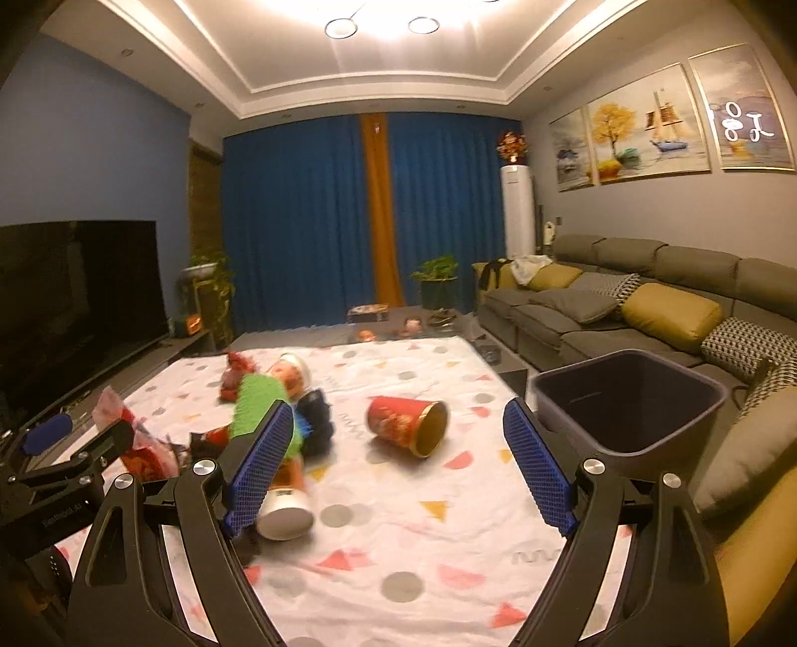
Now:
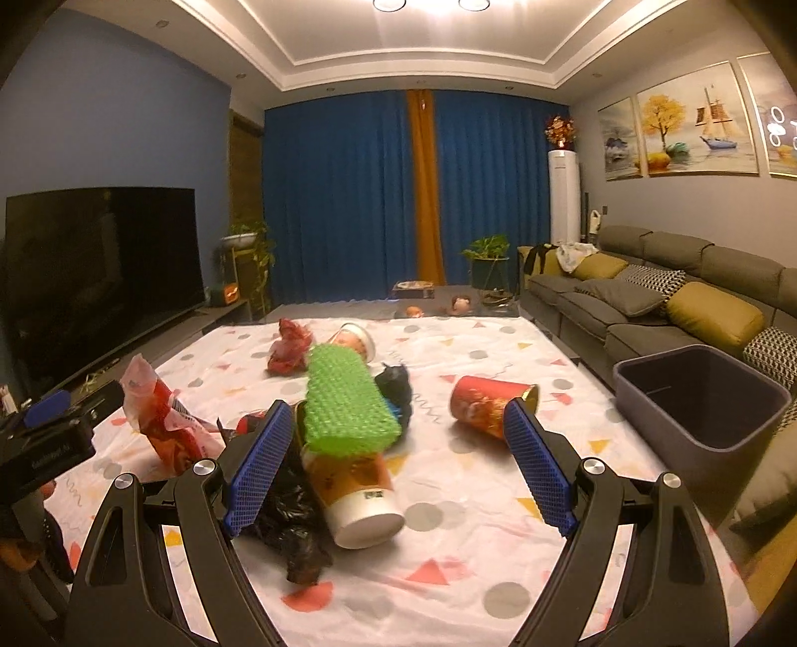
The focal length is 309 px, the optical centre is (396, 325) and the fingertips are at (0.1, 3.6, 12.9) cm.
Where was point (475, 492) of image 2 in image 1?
[383, 496]
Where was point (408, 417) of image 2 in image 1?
[329, 434]
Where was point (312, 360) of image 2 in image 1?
[240, 387]
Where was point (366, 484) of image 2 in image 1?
[278, 485]
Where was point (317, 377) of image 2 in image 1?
[242, 403]
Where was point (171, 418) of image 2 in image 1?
[136, 439]
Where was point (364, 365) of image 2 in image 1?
[288, 390]
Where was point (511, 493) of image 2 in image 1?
[416, 497]
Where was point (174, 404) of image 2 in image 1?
[138, 426]
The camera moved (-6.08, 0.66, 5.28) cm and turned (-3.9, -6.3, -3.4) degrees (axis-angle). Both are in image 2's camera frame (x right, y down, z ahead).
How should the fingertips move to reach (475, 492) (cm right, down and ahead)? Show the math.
In image 1: (383, 496)
Lens distortion: too large to triangulate
Depth ≈ 23.6 cm
Right of the camera ≈ 7.0 cm
Down from the camera ≈ 14.7 cm
Offset = (right, down, depth) - fingertips = (7.0, 14.7, 23.6) - (0.1, 3.6, 12.9) = (6.9, 11.1, 10.7) cm
If I closed now, would that point be between the fingertips? no
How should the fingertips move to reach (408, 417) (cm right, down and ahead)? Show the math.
In image 1: (329, 434)
Lens distortion: too large to triangulate
Depth ≈ 31.8 cm
Right of the camera ≈ 1.3 cm
Down from the camera ≈ 9.8 cm
Offset = (right, down, depth) - fingertips = (1.3, 9.8, 31.8) - (0.1, 3.6, 12.9) = (1.2, 6.2, 18.9) cm
If I closed now, would that point be between the fingertips? no
